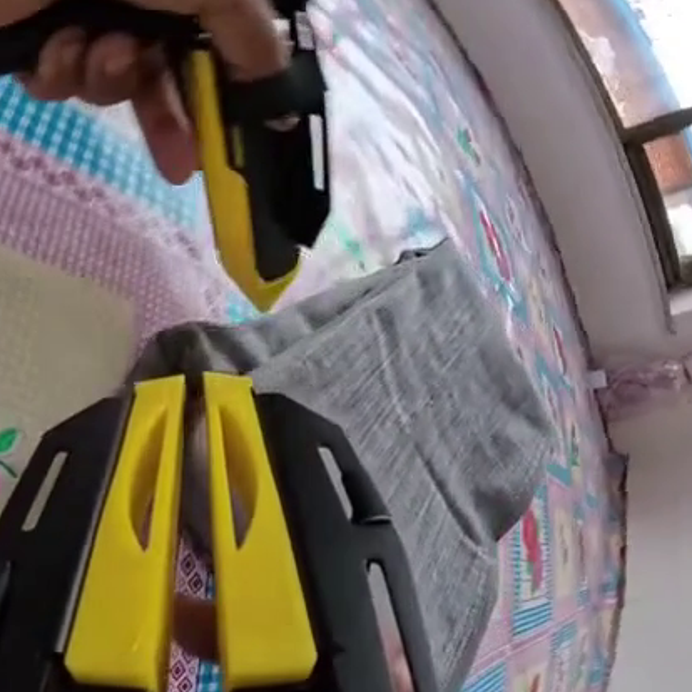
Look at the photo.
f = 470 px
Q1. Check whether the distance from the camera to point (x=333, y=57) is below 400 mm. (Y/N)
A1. N.

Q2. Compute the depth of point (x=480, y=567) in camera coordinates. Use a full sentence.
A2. In this image, the depth of point (x=480, y=567) is roughly 372 mm.

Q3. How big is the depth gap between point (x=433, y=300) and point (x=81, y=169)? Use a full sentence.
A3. The camera's distance to point (x=433, y=300) is greater than its distance to point (x=81, y=169) by 196 mm.

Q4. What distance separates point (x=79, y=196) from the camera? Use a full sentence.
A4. The camera sees point (x=79, y=196) at a depth of 213 mm.

